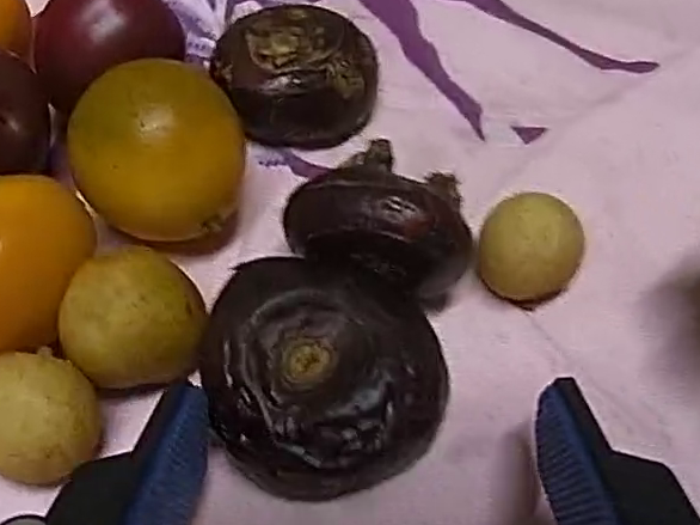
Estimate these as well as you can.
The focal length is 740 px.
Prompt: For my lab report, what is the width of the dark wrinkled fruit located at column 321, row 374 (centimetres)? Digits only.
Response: 4.4

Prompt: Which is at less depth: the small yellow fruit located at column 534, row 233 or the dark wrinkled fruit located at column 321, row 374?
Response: dark wrinkled fruit

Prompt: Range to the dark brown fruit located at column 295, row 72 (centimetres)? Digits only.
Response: 17.0

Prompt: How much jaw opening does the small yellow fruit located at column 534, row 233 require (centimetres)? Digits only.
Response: 2.3

